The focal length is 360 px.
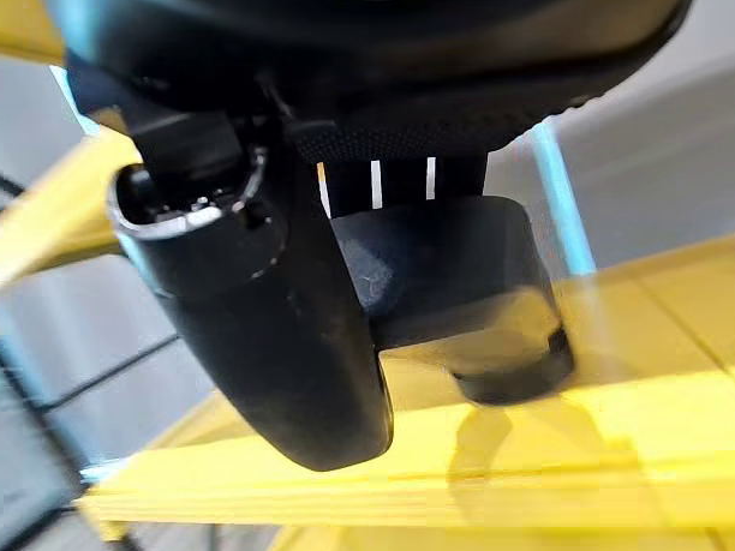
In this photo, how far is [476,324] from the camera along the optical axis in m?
0.083

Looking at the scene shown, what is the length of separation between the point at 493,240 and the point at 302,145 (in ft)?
0.184

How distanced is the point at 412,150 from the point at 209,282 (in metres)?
0.043

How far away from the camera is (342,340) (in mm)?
70

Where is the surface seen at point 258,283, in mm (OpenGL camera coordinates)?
(-17, -1, -57)

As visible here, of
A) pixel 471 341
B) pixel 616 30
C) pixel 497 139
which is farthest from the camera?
pixel 471 341

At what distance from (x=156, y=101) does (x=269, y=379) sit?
48mm

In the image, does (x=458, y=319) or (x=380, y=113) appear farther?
(x=458, y=319)

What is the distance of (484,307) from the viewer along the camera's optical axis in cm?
8.3

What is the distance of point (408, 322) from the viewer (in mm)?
80

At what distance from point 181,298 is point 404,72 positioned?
0.046 m

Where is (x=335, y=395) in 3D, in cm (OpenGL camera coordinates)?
(-0.7, -2.5, -7.5)

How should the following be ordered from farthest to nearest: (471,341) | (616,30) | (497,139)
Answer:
1. (471,341)
2. (497,139)
3. (616,30)

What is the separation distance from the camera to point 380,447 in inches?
3.50

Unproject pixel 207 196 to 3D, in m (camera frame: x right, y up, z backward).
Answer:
(-0.024, 0.012, -0.055)

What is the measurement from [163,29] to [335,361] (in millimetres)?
56

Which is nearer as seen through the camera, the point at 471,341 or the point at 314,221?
the point at 314,221

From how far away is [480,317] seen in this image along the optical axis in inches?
3.28

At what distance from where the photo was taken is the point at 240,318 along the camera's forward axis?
0.195 feet

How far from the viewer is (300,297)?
61 millimetres

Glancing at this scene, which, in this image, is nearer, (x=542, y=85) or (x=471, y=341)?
(x=542, y=85)

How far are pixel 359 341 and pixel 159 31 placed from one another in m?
0.057

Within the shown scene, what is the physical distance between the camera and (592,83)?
5.1cm
